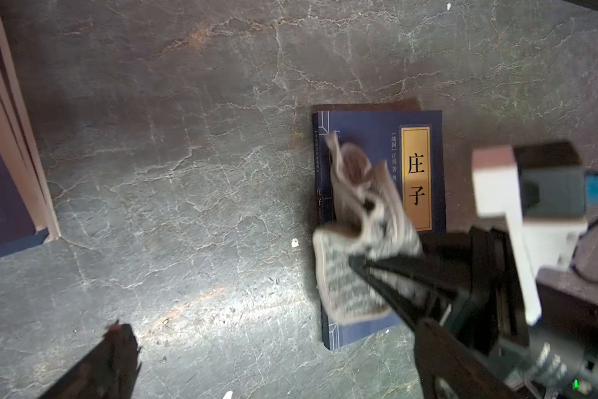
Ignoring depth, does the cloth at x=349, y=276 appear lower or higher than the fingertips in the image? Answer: Higher
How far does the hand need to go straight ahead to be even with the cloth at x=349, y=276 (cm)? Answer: 11.1cm
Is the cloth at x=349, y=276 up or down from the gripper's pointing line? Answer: Down
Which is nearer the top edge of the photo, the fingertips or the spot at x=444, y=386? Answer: The fingertips
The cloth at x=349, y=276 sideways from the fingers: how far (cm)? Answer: Right: 5.8cm
